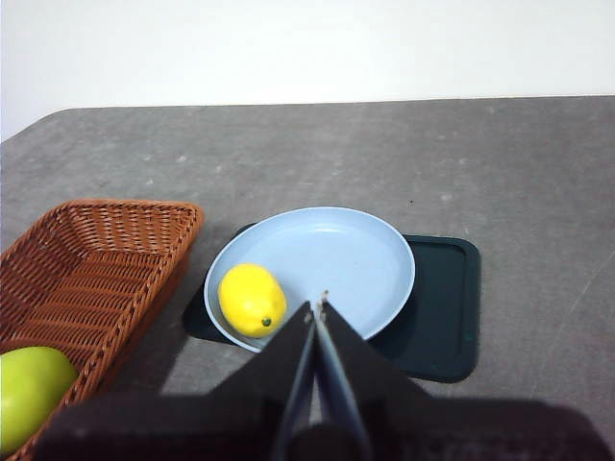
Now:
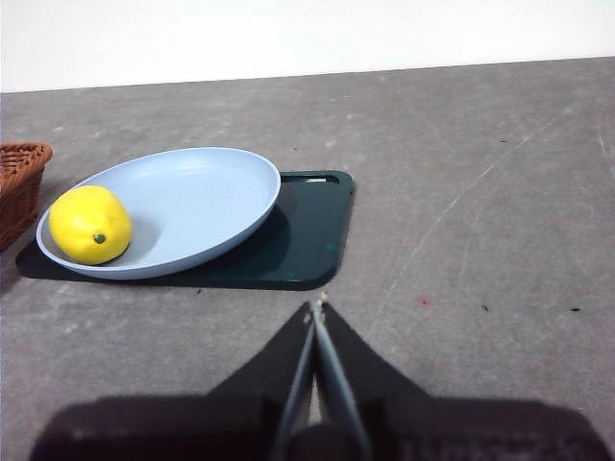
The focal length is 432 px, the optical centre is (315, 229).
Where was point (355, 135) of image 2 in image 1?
[471, 189]
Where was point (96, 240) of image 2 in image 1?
[264, 324]
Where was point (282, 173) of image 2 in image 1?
[406, 238]
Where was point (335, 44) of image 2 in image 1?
[443, 72]
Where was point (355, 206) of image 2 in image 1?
[483, 284]
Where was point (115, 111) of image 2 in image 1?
[229, 140]
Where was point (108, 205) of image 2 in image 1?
[271, 289]
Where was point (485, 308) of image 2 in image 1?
out of view
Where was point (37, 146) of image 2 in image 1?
[191, 209]
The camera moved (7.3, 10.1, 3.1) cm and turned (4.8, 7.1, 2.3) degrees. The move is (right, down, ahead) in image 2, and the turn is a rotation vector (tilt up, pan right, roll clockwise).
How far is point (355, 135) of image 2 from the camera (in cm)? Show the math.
Same point in image 1: (471, 189)
Lens distortion: small
With the camera's turn undone = (471, 189) rotated by (-4.8, -7.1, -2.3) degrees = (411, 221)
Disparity in y = 221 − 135 = 86 px
Pixels from centre = 221 − 229 = -8 px
Depth = (focal length × move down − pixels from centre × move ahead) / disparity = (432 × 10.1 − (-8) × 3.1) / 86 = (4363.2 − (-24.8)) / 86 = 4388 / 86 = 51.0 cm
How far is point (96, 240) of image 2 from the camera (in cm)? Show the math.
Same point in image 1: (264, 324)
Lens distortion: small
With the camera's turn undone = (264, 324) rotated by (-4.8, -7.1, -2.3) degrees = (212, 369)
Disparity in y = 369 − 240 = 129 px
Pixels from centre = 369 − 229 = 140 px
Depth = (focal length × move down − pixels from centre × move ahead) / disparity = (432 × 10.1 − 140 × 3.1) / 129 = (4363.2 − 434) / 129 = 3929.2 / 129 = 30.5 cm
